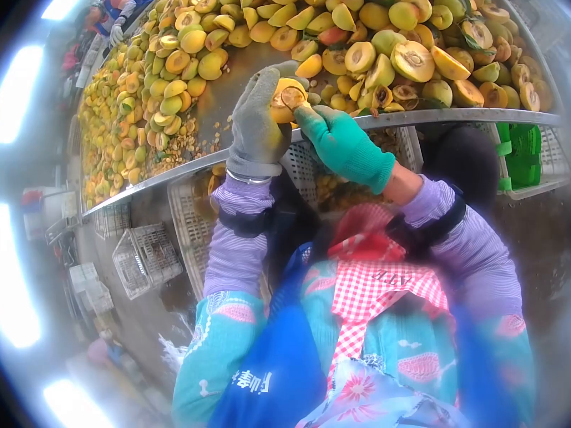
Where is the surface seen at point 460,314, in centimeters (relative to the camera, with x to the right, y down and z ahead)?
(21.0, 12.6, 18.1)

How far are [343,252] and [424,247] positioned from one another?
16.2 centimetres

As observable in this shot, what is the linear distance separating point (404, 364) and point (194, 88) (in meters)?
0.675

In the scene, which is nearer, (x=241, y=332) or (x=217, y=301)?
(x=241, y=332)

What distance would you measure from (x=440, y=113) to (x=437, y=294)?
25.8 centimetres

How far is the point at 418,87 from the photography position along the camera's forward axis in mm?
249

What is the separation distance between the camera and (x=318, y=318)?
0.700 ft

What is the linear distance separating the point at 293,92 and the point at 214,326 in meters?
0.299

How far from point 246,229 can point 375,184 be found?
0.592ft

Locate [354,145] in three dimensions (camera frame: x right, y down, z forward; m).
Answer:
(0.070, -0.072, 0.210)

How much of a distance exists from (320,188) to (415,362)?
2.210 ft

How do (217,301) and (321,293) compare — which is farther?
(217,301)

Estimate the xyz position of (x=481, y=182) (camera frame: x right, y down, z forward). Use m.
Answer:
(0.270, -0.044, 0.209)

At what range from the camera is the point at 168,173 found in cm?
50.1

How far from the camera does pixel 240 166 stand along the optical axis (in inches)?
10.13

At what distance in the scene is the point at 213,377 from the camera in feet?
0.500

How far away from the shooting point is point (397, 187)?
212 mm

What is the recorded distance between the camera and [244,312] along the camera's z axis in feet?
0.837

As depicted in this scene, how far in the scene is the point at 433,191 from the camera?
0.201 m

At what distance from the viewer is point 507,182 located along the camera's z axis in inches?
12.05
